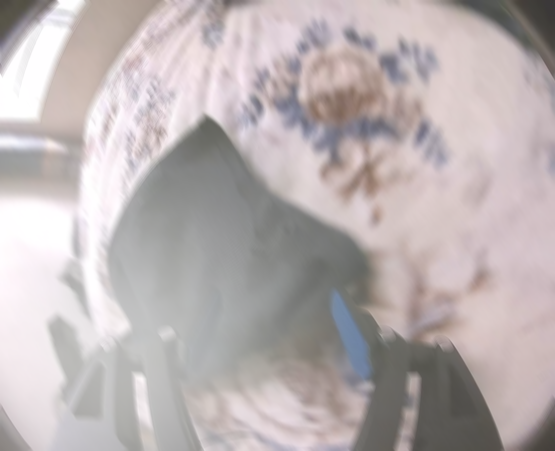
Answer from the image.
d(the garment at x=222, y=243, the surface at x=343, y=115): 15.2 centimeters.
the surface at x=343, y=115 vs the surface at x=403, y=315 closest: The surface at x=403, y=315.
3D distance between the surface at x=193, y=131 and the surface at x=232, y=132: 4.6 centimeters.
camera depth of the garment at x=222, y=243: 16.6 centimeters.
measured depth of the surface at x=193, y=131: 18.4 centimeters.
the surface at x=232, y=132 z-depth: 21.1 centimeters.
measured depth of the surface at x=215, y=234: 16.9 centimeters.
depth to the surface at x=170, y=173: 18.8 centimeters.
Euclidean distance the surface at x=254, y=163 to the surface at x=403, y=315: 19.1 centimeters.
